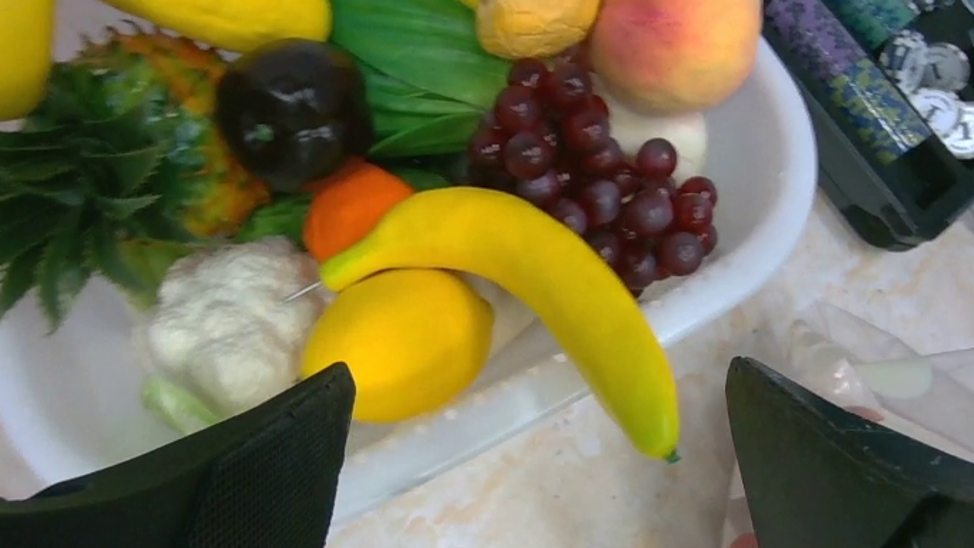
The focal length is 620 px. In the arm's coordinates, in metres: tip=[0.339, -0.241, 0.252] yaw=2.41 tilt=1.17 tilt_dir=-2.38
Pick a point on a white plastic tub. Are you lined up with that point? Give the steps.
White plastic tub: pixel (63, 379)
Spot straight below the gripper: (501, 410)
Gap right in the picture ≈ -0.157 m
Gap up in the picture ≈ 0.008 m
Picture right, in the arm's axes = (cos(yaw), sin(yaw)) = (cos(2.41), sin(2.41)) = (-0.744, 0.668)
Picture up, in the arm's axes = (-sin(yaw), cos(yaw)) = (-0.668, -0.744)
Move = gap right × picture right + gap up × picture up = -0.157 × (-0.744, 0.668) + 0.008 × (-0.668, -0.744) = (0.111, -0.111) m
Target = tip + move = (0.339, -0.241) + (0.111, -0.111) = (0.450, -0.352) m
Distance to move = √(0.111² + (-0.111)²) = 0.157 m
Lined up (within 0.02 m)? 0.157 ≥ 0.02, so no
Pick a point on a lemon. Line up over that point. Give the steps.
Lemon: pixel (405, 322)
Spot straight below the gripper: (501, 410)
Gap right in the picture ≈ -0.038 m
Gap up in the picture ≈ 0.036 m
Picture right, in the arm's axes = (cos(yaw), sin(yaw)) = (cos(2.41), sin(2.41)) = (-0.744, 0.668)
Picture up, in the arm's axes = (-sin(yaw), cos(yaw)) = (-0.668, -0.744)
Move = gap right × picture right + gap up × picture up = -0.038 × (-0.744, 0.668) + 0.036 × (-0.668, -0.744) = (0.004, -0.052) m
Target = tip + move = (0.339, -0.241) + (0.004, -0.052) = (0.343, -0.293) m
Distance to move = √(0.004² + (-0.052)²) = 0.052 m
Lined up already (within 0.02 m)? 0.052 ≥ 0.02, so no
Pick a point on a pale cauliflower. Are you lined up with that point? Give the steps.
Pale cauliflower: pixel (223, 335)
Spot straight below the gripper: (501, 410)
Gap right in the picture ≈ -0.114 m
Gap up in the picture ≈ 0.033 m
Picture right, in the arm's axes = (cos(yaw), sin(yaw)) = (cos(2.41), sin(2.41)) = (-0.744, 0.668)
Picture up, in the arm's axes = (-sin(yaw), cos(yaw)) = (-0.668, -0.744)
Move = gap right × picture right + gap up × picture up = -0.114 × (-0.744, 0.668) + 0.033 × (-0.668, -0.744) = (0.063, -0.101) m
Target = tip + move = (0.339, -0.241) + (0.063, -0.101) = (0.402, -0.342) m
Distance to move = √(0.063² + (-0.101)²) = 0.119 m
Lined up (within 0.02 m)? 0.119 ≥ 0.02, so no
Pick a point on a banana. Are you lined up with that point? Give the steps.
Banana: pixel (472, 229)
Spot straight below the gripper: (501, 410)
Gap right in the picture ≈ -0.013 m
Gap up in the picture ≈ 0.072 m
Picture right, in the arm's axes = (cos(yaw), sin(yaw)) = (cos(2.41), sin(2.41)) = (-0.744, 0.668)
Picture up, in the arm's axes = (-sin(yaw), cos(yaw)) = (-0.668, -0.744)
Move = gap right × picture right + gap up × picture up = -0.013 × (-0.744, 0.668) + 0.072 × (-0.668, -0.744) = (-0.038, -0.062) m
Target = tip + move = (0.339, -0.241) + (-0.038, -0.062) = (0.301, -0.303) m
Distance to move = √((-0.038)² + (-0.062)²) = 0.073 m
Lined up (within 0.02 m)? 0.073 ≥ 0.02, so no
